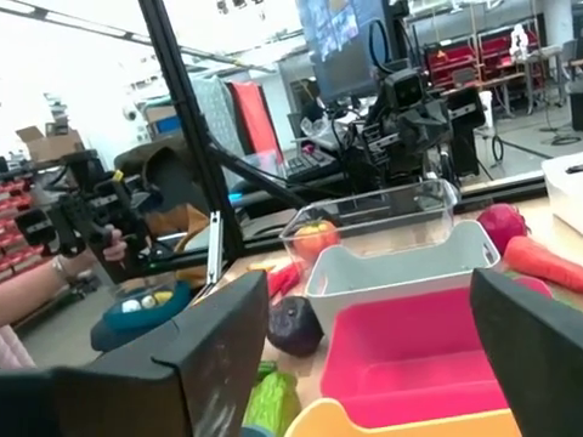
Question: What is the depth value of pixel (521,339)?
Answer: 7.7 centimetres

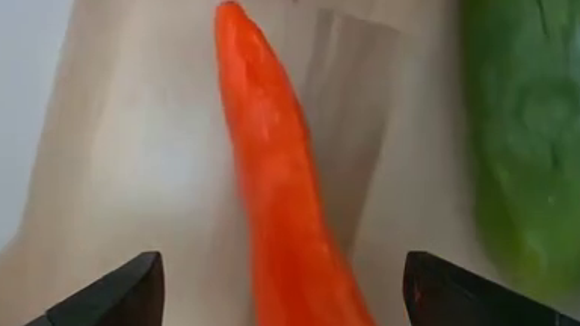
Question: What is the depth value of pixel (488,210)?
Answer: 13.7 centimetres

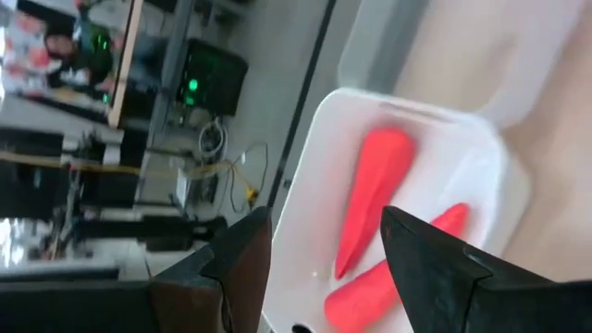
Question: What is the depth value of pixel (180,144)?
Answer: 284.3 centimetres

